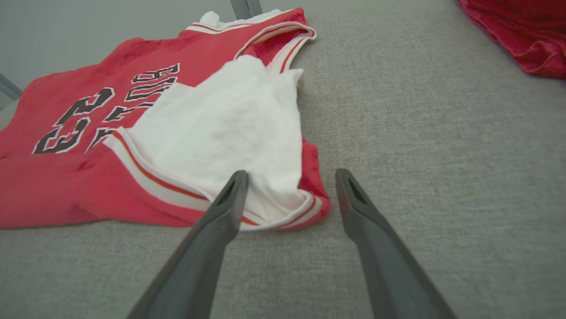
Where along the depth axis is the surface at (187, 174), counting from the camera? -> 11.6 cm
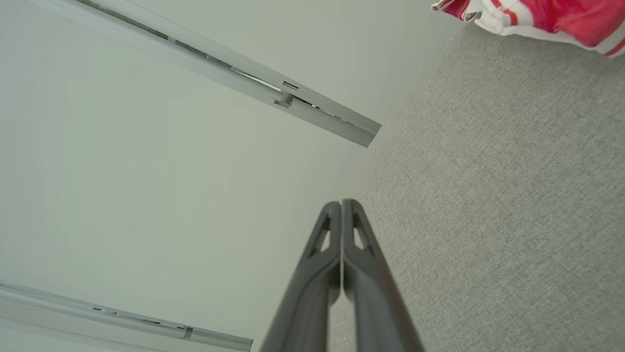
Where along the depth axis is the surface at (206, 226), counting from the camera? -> 97.1 cm
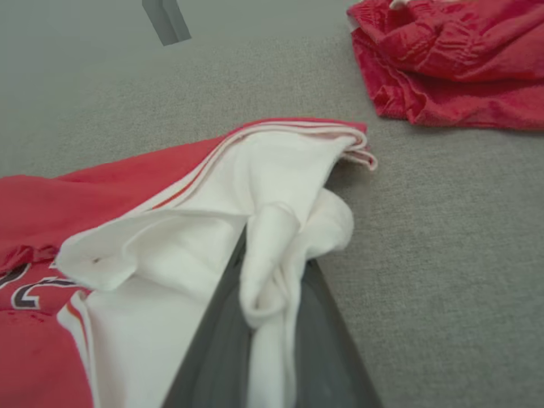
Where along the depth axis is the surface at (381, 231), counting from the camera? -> 14.2 cm
